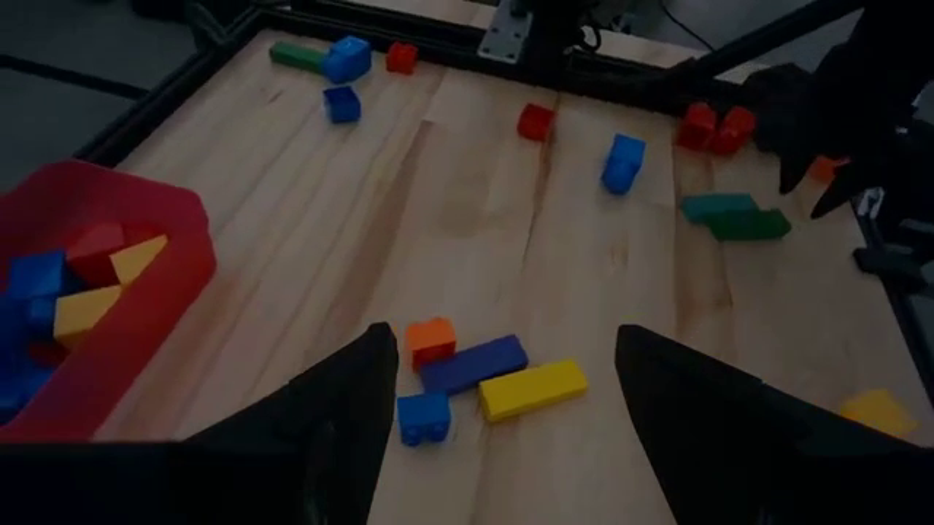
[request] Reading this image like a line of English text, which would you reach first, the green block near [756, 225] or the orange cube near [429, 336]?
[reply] The orange cube
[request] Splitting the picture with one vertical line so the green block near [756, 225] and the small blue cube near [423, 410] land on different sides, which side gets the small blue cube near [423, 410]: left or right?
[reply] Left
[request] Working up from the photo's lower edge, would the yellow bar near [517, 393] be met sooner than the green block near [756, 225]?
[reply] Yes
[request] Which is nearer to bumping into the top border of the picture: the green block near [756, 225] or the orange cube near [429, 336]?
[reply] The green block
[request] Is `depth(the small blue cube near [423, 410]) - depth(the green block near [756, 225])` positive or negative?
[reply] Negative
